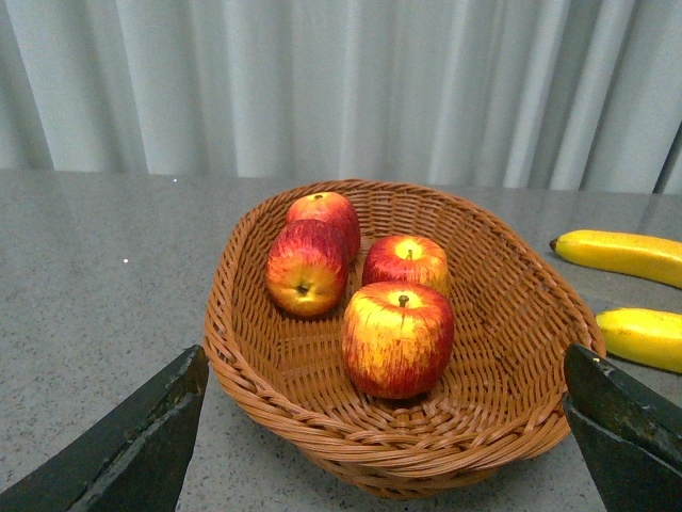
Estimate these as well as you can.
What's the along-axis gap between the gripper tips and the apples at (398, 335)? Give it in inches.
4.0
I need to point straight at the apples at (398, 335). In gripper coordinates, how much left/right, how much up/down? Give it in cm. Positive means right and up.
2.2, -7.9
